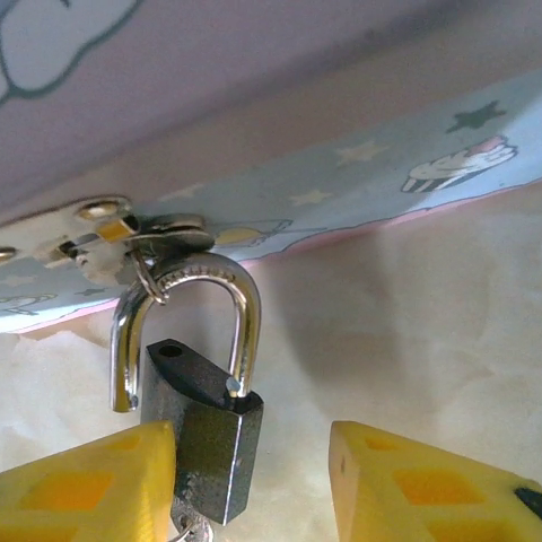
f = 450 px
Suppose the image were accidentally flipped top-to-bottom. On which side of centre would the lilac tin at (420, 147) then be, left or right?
right

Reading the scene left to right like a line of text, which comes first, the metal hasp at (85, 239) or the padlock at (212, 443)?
the metal hasp

